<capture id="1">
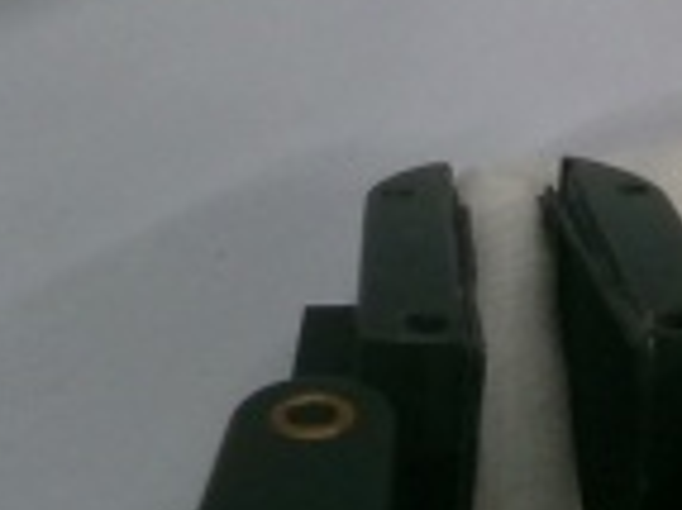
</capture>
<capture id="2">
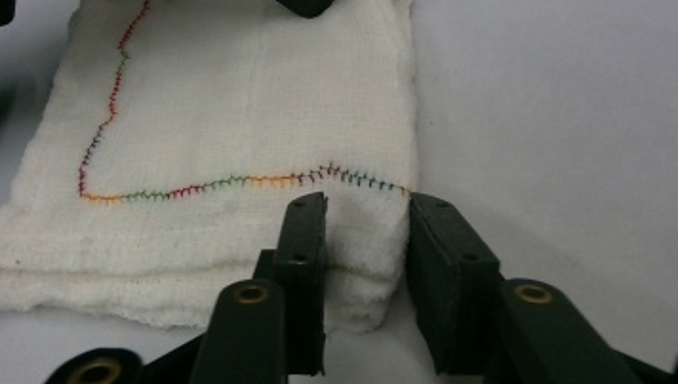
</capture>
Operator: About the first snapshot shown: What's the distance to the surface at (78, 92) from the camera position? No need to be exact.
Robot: around 123mm
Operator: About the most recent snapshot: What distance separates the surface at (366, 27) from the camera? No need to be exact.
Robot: around 125mm
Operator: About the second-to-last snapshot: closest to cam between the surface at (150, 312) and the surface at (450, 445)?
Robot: the surface at (450, 445)
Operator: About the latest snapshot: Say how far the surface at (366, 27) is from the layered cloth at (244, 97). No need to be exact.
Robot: around 43mm
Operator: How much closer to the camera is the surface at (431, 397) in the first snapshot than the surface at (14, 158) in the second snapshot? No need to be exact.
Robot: 97mm
